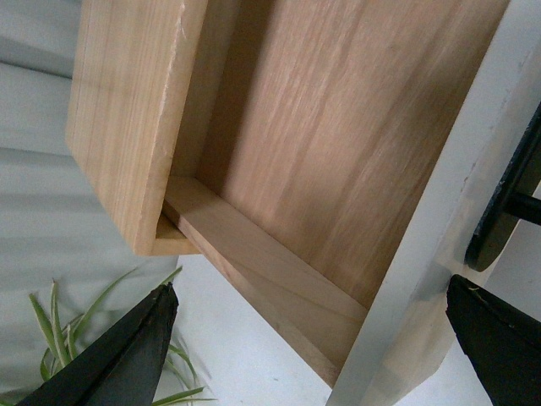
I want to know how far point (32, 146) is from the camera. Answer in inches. Roughly 15.0 in.
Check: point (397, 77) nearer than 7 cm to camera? no
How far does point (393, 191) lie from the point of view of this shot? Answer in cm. About 15.9 cm.
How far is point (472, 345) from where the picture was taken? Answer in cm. I'd say 8.8 cm.
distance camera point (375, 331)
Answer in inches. I'd estimate 3.6 in.
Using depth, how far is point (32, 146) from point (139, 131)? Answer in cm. I get 28.2 cm.
